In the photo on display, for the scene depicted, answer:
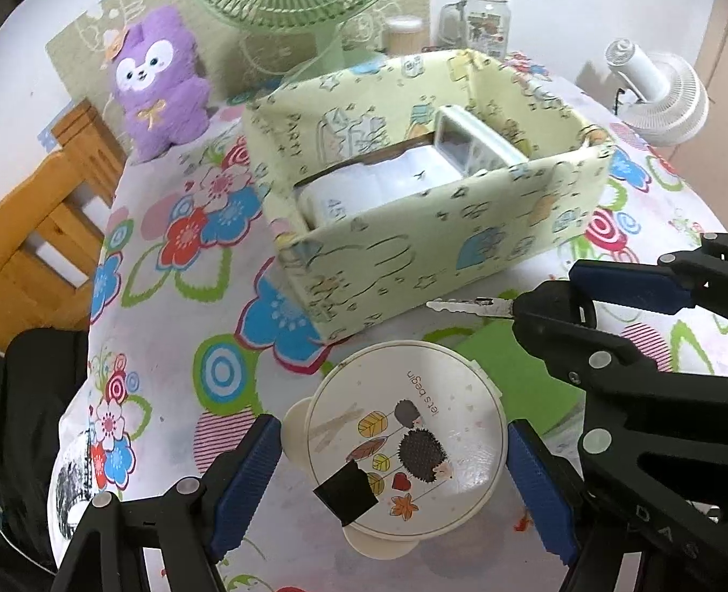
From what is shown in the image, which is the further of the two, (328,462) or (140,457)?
(140,457)

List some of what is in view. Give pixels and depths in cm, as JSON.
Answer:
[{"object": "round tin", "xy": [406, 441], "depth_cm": 10.7}]

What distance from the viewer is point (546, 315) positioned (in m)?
0.121

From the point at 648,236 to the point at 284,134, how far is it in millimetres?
332

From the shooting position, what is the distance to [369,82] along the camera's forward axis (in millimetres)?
215

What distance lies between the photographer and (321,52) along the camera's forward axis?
35.8 centimetres

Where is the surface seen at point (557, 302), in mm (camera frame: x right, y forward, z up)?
(81, 122, -1)

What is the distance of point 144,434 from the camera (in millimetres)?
193

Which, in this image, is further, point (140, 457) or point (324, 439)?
point (140, 457)

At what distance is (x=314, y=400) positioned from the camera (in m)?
0.117

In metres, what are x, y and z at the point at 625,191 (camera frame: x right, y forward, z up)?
(0.268, 0.253, 0.119)

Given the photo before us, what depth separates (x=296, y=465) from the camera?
0.108 m

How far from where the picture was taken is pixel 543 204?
0.524 ft

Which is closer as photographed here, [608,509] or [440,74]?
[608,509]

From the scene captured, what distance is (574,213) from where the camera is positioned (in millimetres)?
180

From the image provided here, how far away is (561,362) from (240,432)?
0.607 feet

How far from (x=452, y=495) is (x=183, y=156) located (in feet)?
1.529

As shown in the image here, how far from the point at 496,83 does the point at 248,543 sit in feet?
1.223
